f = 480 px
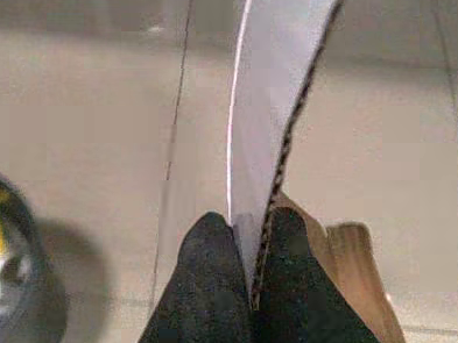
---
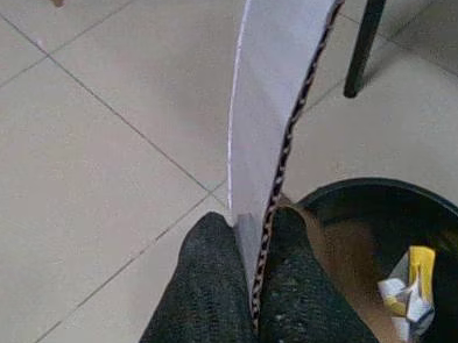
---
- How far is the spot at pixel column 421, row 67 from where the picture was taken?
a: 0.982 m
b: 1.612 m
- a
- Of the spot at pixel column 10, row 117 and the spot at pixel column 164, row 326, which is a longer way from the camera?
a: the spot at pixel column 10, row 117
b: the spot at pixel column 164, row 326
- a
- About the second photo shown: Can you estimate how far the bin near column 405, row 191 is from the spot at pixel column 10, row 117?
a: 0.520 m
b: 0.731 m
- b
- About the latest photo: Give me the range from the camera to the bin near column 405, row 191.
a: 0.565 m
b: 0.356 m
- a
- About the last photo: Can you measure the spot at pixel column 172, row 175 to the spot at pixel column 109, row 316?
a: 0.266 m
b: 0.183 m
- a
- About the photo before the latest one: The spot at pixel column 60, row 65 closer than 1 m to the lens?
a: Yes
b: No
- a
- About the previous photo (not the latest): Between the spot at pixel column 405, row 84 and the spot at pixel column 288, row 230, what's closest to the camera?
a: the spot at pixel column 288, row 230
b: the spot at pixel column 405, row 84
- a
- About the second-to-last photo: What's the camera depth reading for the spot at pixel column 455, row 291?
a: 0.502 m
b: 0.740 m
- b
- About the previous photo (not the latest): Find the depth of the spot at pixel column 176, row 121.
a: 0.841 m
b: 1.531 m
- a
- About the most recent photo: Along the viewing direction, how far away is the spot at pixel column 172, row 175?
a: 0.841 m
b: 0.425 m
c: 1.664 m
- a
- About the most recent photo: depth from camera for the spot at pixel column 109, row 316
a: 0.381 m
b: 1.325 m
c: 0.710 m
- c
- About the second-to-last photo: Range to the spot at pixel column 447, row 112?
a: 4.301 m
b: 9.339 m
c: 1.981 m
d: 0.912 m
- d
